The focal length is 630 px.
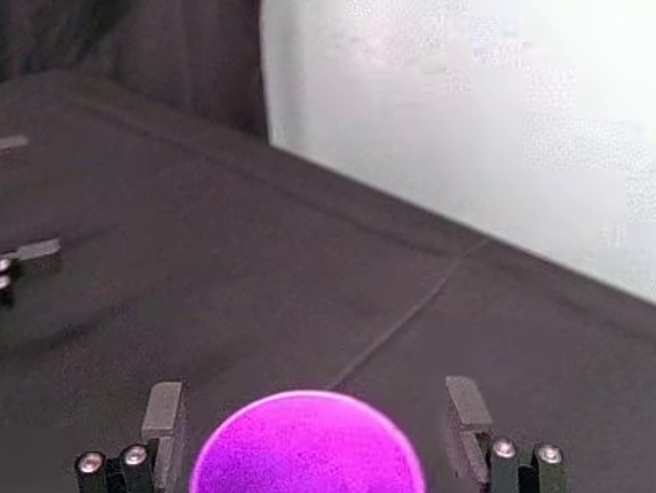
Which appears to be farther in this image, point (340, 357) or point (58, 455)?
point (340, 357)

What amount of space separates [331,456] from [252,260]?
0.239 m

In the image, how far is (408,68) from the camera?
2.507 ft

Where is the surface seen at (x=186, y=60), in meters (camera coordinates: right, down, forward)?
(-0.188, -0.248, 0.817)

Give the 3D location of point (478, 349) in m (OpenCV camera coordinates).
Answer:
(0.084, 0.057, 0.367)

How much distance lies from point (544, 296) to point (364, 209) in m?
0.145

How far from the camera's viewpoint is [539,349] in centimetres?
36.8

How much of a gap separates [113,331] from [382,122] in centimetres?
54.3

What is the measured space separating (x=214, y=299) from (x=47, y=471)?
0.141m

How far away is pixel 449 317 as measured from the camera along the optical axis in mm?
388

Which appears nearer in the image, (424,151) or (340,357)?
(340,357)

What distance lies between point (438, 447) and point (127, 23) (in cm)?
66.8

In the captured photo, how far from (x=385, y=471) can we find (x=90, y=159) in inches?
17.75

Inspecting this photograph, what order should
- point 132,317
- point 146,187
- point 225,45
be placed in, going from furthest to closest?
point 225,45 > point 146,187 > point 132,317

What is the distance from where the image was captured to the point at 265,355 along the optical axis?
0.363 metres

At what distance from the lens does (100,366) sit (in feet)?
1.156

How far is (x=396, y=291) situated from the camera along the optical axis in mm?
408

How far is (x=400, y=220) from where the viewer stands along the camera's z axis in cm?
47.1

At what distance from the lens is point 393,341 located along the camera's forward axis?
0.372 metres

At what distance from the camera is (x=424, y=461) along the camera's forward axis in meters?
0.308

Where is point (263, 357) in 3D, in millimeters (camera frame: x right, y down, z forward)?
(-37, 62, 361)

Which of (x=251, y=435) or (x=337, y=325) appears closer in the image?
(x=251, y=435)

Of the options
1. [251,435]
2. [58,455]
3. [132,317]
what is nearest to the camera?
[251,435]
